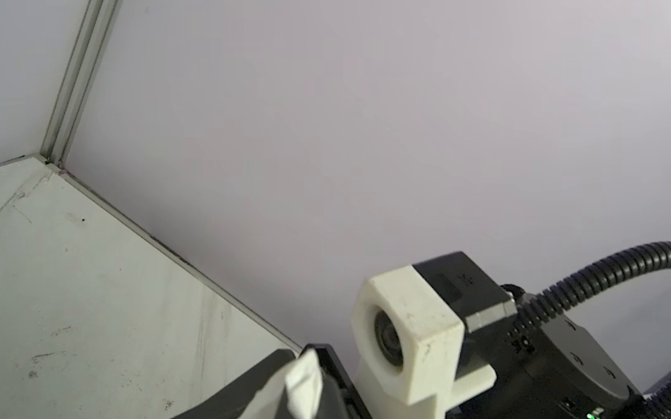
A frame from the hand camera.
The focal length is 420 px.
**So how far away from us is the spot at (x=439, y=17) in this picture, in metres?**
0.548 meters.

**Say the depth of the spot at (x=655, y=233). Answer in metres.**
0.602 meters.

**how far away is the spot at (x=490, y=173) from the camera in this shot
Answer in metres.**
0.609 meters.

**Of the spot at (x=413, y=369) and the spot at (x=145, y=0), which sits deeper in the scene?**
The spot at (x=145, y=0).

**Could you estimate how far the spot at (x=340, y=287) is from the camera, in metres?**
0.713 meters.

